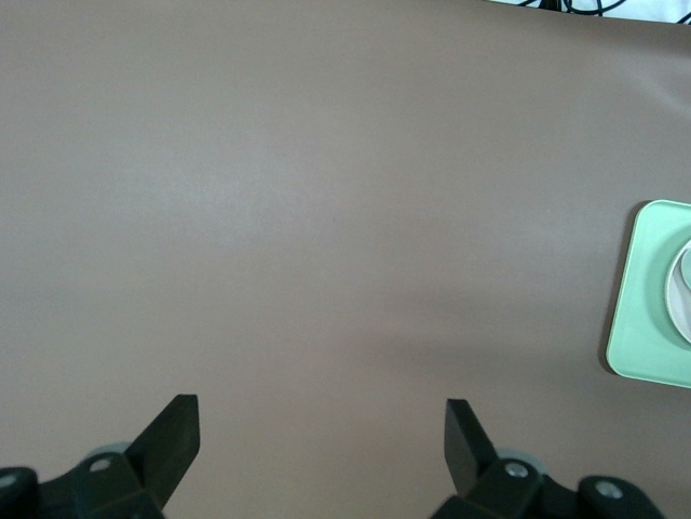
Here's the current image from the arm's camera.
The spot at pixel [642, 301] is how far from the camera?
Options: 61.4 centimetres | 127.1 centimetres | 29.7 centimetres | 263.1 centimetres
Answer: 61.4 centimetres
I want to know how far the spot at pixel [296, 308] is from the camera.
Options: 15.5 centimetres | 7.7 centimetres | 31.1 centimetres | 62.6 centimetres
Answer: 62.6 centimetres
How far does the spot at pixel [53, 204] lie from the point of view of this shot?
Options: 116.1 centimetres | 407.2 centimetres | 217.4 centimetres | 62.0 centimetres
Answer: 62.0 centimetres
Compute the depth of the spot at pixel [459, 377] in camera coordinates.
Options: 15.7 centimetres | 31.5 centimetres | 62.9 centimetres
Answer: 62.9 centimetres
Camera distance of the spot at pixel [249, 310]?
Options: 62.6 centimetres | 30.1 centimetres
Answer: 62.6 centimetres
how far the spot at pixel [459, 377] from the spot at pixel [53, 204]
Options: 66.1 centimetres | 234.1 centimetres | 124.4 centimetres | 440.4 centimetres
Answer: 66.1 centimetres
